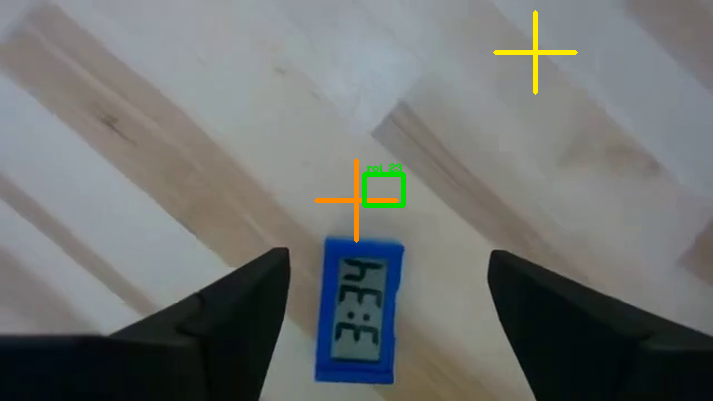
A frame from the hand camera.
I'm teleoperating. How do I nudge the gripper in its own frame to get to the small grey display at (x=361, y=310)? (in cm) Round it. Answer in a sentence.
The TCP reaches the small grey display at (x=361, y=310) after a tool-frame translation of 1 centimetre to the left, 5 centimetres down and 4 centimetres forward.
